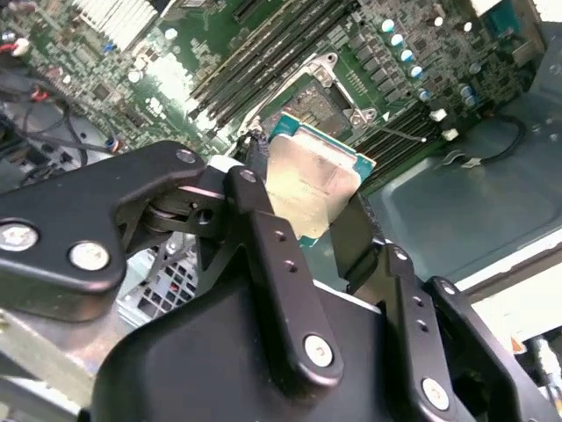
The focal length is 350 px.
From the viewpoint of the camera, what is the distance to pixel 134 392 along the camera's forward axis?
0.164 ft

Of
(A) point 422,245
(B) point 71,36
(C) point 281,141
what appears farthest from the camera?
(B) point 71,36

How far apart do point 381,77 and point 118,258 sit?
0.257 meters

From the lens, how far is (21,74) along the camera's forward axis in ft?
0.930

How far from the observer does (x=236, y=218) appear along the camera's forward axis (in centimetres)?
9.7

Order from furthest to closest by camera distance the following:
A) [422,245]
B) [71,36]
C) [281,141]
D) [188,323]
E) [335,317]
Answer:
[71,36]
[422,245]
[281,141]
[335,317]
[188,323]

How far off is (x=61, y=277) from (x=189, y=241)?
33.2 centimetres

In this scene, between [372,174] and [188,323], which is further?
[372,174]

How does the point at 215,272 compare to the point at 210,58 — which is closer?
the point at 215,272

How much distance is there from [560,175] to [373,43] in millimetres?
154

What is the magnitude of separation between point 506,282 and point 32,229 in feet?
0.677

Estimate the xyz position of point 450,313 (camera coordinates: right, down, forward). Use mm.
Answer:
(53, 33, 107)

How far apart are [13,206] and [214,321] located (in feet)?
0.141

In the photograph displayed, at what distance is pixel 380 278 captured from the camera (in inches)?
4.44

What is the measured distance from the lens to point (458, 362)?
3.96 inches

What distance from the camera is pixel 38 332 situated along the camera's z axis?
2.27 inches

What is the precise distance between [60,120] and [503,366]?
13.68 inches

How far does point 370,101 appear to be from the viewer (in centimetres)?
28.6

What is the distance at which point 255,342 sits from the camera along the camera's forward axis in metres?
0.068

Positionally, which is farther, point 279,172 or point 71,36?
point 71,36

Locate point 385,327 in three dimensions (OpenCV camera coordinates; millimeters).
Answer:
(28, 31, 91)

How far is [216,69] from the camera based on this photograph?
0.908 ft

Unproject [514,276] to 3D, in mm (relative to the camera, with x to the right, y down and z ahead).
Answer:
(122, 36, 180)
